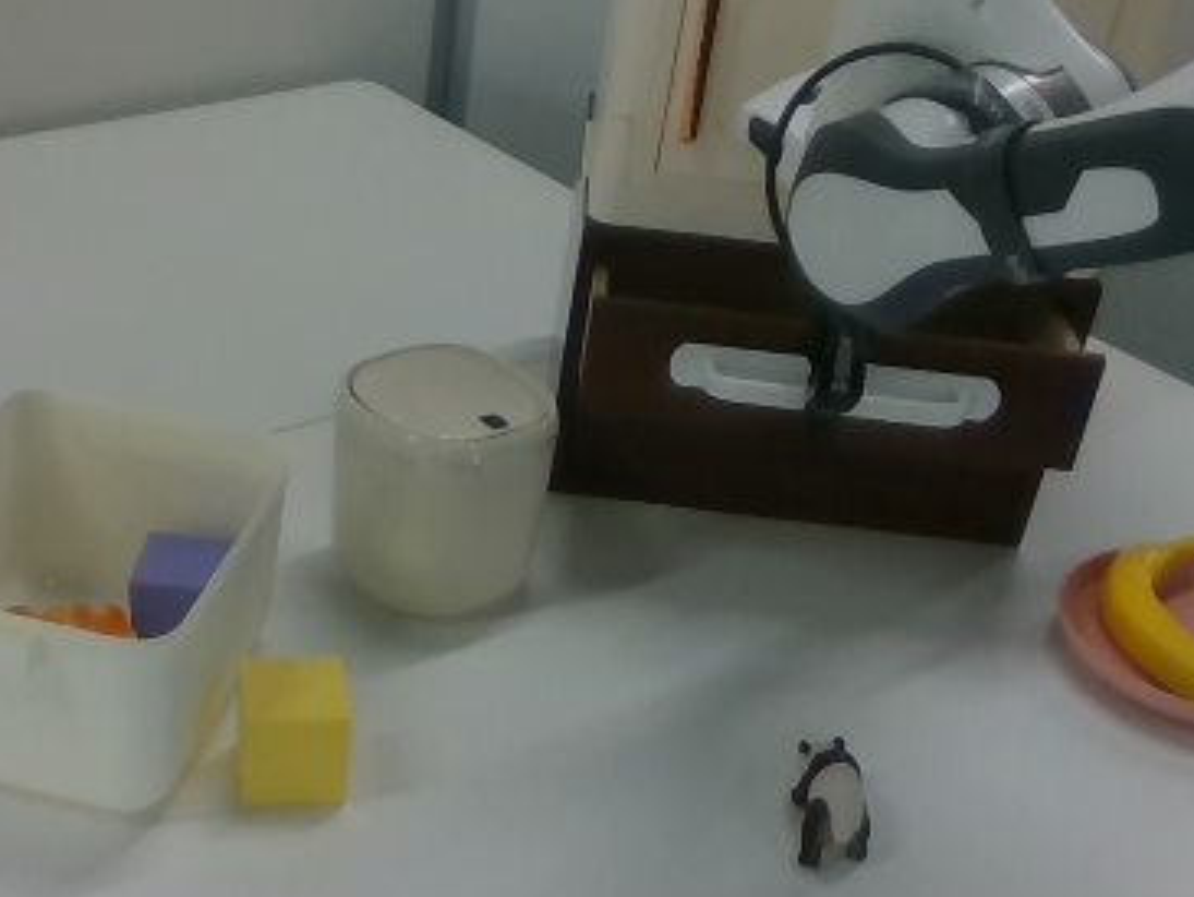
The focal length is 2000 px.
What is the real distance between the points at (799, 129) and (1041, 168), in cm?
26.9
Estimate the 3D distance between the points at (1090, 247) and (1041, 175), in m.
0.04
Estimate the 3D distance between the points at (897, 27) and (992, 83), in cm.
5.9
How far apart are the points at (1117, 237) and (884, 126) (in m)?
0.15
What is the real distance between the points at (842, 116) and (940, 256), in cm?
17.1
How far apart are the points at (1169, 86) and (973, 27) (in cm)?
17.9
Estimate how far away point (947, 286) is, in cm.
90.6
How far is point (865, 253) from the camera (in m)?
0.92
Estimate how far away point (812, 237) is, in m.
0.94
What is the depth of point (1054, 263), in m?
0.84
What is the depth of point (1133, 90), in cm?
94.6
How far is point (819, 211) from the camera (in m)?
0.93
